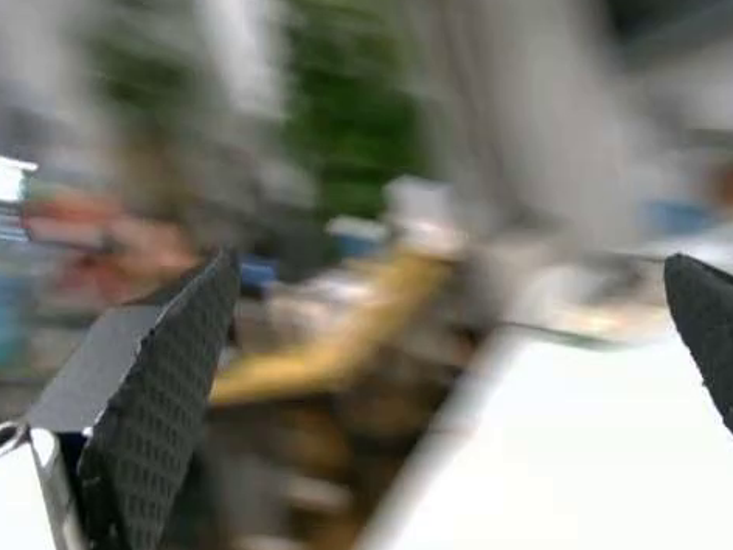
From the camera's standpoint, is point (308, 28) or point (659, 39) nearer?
point (659, 39)

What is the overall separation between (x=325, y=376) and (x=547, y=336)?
23.64 inches

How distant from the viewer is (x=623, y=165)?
2.24m

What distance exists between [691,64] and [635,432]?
1.99m

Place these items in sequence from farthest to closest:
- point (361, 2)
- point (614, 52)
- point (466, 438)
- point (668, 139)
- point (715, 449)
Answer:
point (361, 2)
point (614, 52)
point (668, 139)
point (466, 438)
point (715, 449)

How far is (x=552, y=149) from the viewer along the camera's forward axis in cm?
243.7

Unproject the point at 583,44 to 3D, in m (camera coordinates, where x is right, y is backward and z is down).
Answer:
(0.995, -2.206, -0.792)

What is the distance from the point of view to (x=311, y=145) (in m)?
2.66

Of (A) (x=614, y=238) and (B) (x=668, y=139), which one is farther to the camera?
(A) (x=614, y=238)

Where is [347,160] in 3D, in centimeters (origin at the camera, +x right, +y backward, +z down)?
(-9.2, -258.4, -44.2)

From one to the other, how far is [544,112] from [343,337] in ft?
5.38

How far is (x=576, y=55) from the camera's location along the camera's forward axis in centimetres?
223.6

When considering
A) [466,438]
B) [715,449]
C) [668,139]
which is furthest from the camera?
[668,139]

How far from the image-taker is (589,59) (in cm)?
220.8

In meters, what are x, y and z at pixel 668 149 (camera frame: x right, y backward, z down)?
(1.052, -1.660, -0.326)

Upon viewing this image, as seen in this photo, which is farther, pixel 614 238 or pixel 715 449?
pixel 614 238

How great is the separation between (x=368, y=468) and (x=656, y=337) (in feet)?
6.17

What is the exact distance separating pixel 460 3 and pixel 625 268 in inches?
76.84

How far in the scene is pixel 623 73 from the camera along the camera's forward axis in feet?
7.00

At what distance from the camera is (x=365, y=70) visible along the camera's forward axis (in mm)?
2643

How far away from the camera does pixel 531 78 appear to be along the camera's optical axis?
240.0 centimetres

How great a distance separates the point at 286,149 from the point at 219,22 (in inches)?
30.77

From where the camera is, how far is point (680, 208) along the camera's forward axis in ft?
6.54
